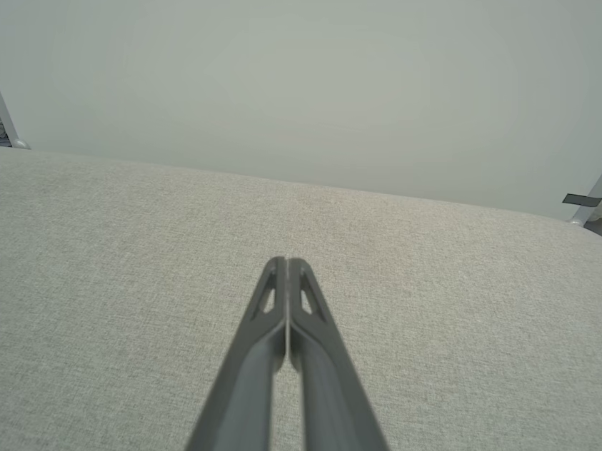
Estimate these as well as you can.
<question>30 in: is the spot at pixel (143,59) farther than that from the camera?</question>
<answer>no</answer>
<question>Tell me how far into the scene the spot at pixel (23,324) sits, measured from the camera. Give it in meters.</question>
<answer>The camera is separated from the spot at pixel (23,324) by 0.233 m.</answer>
